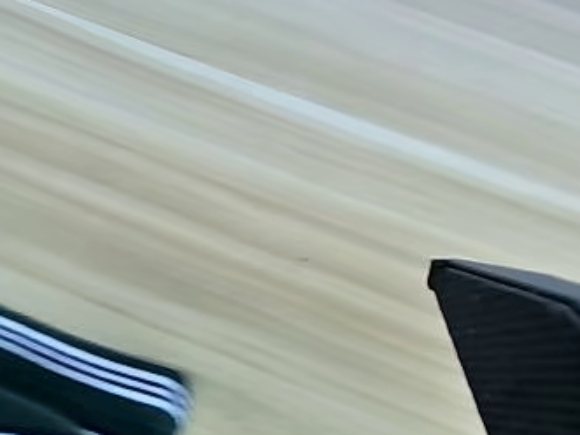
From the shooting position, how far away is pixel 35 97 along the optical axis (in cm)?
20.9

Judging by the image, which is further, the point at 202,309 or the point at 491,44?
the point at 491,44

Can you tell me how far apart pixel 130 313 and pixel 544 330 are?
13.0 cm

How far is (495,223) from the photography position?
9.53 inches

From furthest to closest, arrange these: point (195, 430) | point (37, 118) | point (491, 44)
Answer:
point (491, 44) → point (37, 118) → point (195, 430)

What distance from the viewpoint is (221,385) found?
16.8 cm

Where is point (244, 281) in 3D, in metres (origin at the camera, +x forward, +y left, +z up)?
(0.192, 0.017, -0.023)

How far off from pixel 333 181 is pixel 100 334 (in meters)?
0.116

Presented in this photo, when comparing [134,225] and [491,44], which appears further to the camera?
[491,44]

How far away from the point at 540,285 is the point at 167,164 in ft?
0.521

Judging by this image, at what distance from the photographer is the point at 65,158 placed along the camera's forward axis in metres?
0.197

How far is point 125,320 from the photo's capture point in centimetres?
16.9

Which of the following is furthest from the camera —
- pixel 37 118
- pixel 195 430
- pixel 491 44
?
pixel 491 44

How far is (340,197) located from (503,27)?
0.585 feet

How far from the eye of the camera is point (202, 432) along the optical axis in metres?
0.159

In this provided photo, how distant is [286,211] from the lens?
0.215 metres

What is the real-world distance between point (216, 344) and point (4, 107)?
0.425ft

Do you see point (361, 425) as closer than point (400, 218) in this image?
Yes

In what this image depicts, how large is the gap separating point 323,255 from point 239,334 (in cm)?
4.8

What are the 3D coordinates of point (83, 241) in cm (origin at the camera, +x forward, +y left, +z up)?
(18.0, 7.3, -0.9)

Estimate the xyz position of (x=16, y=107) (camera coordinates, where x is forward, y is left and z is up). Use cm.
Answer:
(20.4, 11.2, 4.5)

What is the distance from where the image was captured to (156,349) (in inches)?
6.58

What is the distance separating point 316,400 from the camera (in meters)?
0.176
